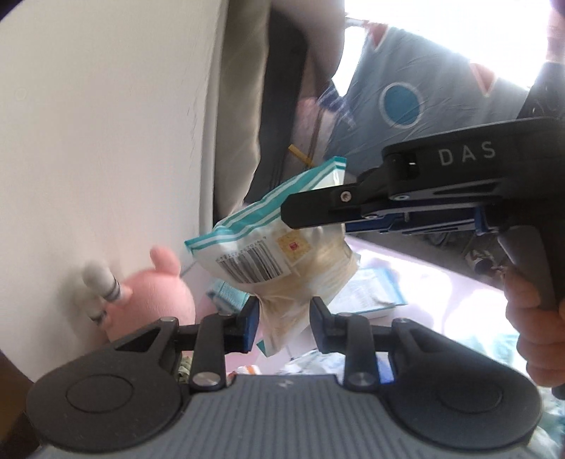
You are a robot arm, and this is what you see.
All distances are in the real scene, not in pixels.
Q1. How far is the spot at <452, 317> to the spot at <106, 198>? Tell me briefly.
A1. About 46.6 centimeters, straight-line.

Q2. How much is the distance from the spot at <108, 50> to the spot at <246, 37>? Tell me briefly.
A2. ~21.3 centimeters

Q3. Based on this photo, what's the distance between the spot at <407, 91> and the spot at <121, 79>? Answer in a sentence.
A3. The distance is about 125.6 centimeters.

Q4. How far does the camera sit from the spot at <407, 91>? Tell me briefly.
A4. Close to 100.5 centimeters.

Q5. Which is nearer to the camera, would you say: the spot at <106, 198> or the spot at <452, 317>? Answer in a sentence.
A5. The spot at <106, 198> is closer.

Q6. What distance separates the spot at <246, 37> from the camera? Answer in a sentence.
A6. The spot at <246, 37> sits about 26.7 centimeters away.

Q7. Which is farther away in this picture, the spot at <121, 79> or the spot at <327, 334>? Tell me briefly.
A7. Looks like the spot at <121, 79>.

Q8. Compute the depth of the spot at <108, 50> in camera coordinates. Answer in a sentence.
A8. Its depth is about 11.7 centimeters.

